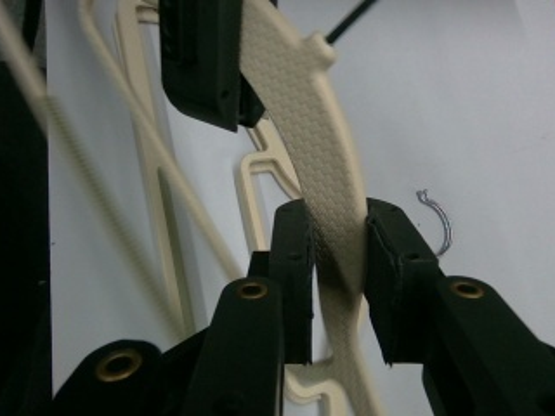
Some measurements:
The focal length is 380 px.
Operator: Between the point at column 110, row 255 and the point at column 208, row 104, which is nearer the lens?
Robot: point at column 208, row 104
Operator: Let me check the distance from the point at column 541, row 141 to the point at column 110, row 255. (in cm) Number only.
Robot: 37.0
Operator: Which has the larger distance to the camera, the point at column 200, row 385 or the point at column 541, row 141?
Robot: point at column 541, row 141
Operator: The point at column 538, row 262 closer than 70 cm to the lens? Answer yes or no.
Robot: Yes
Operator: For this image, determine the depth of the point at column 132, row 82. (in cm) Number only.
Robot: 25.9
